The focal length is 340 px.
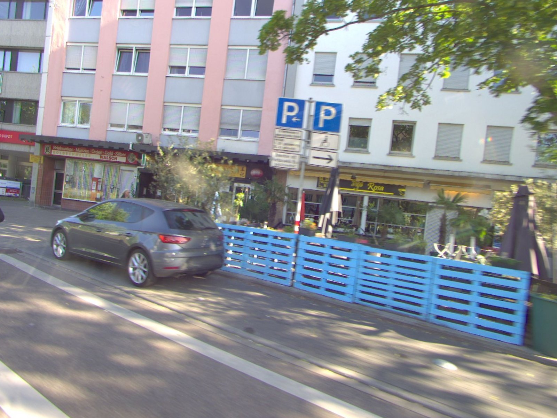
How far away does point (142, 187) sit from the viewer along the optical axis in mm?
18433

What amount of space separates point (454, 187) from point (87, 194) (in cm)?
1875

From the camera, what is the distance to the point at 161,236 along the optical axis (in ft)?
18.4

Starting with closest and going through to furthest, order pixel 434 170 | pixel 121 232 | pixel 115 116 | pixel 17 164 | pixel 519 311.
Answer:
pixel 519 311
pixel 121 232
pixel 434 170
pixel 115 116
pixel 17 164

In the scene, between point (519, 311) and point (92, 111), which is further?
point (92, 111)

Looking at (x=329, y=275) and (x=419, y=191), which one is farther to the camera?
(x=419, y=191)

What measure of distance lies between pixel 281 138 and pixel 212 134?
11146mm

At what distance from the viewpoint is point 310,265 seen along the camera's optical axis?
659cm

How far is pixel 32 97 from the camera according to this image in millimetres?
26147

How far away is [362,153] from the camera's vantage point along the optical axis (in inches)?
636

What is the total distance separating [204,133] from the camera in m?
17.6

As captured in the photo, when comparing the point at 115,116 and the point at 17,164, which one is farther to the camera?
the point at 17,164

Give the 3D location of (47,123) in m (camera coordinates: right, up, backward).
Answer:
(-13.25, 4.69, -19.34)

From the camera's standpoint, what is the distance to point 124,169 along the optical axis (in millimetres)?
18341

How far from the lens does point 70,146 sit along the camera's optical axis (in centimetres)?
1892

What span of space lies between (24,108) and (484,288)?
37860mm

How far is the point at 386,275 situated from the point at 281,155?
3.05 meters

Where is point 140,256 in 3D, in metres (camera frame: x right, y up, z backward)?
(-2.32, -0.76, -5.67)

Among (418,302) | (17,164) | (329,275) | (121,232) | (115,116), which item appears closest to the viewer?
(418,302)

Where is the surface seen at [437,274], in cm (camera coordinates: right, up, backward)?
(251, -100, -550)

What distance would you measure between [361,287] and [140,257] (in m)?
3.94

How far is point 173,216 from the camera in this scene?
592 cm

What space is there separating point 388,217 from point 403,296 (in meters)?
7.10
